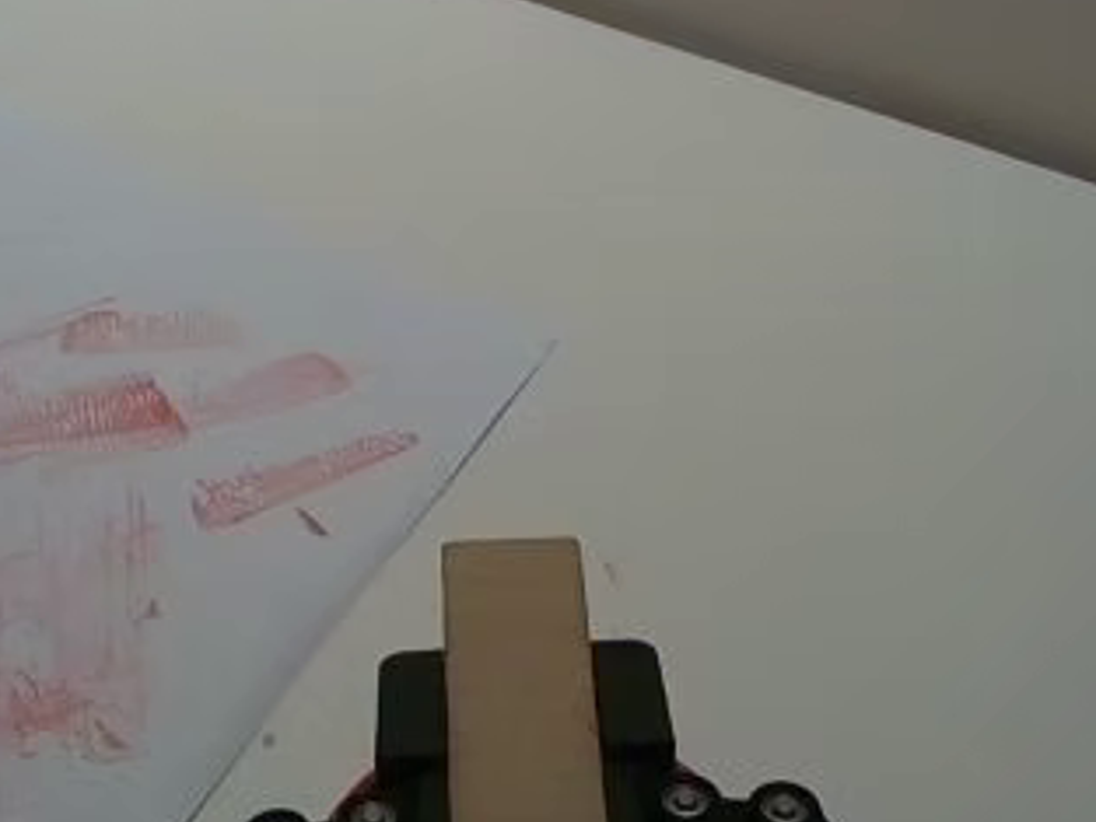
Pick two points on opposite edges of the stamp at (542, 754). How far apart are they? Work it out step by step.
Real size ≈ 1.7 cm
Endpoints: (447, 761), (605, 751)
Size in pixels = √((605 − 447)² + (761 − 751)²) = 158 px
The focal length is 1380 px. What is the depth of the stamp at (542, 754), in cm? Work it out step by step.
Distance = focal length × real size ÷ size in pixels = 1380 × 1.7 ÷ 158 = 14.8 cm
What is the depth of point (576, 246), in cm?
29.0
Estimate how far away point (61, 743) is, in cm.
19.8
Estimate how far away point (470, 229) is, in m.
0.29
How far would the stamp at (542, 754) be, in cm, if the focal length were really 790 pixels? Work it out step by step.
Distance = focal length × real size ÷ size in pixels = 790 × 1.7 ÷ 158 = 8.5 cm
